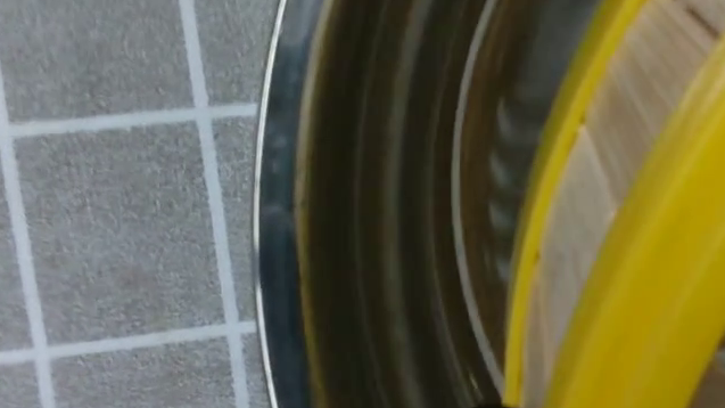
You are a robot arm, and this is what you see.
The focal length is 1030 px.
(1) Straight-line distance, pixel (715, 225) to pixel (104, 304)? Report lengths in m. Digits only.
Solution: 0.18
(2) Depth reading at pixel (104, 304)? Report lengths in m. Digits only.
Solution: 0.23
(3) Going by depth from the camera, is pixel (17, 276) the nearer one relative to pixel (715, 225)?
Solution: No
(4) 0.04m — is pixel (699, 201) closer than that to the camera?
Solution: No
(5) What's the z-distance of pixel (689, 317) from the camera? Report lengths in m. Digits only.
Solution: 0.07
(6) Which is the closer of the two, pixel (629, 329) or pixel (14, 105)?
Solution: pixel (629, 329)
